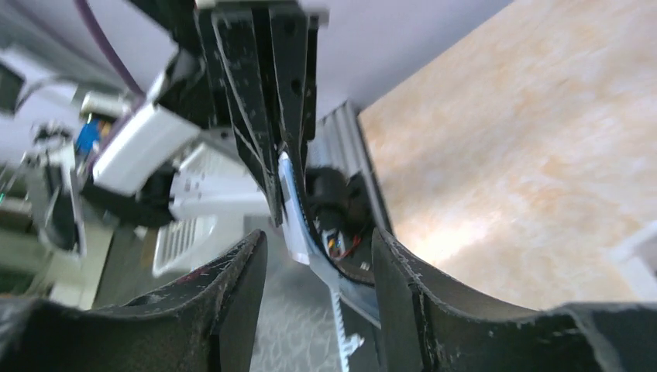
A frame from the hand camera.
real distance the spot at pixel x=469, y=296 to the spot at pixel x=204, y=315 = 6 cm.
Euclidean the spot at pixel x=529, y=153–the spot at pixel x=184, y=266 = 76 cm.
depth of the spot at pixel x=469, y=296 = 8 cm.
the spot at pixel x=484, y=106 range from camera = 54 cm.
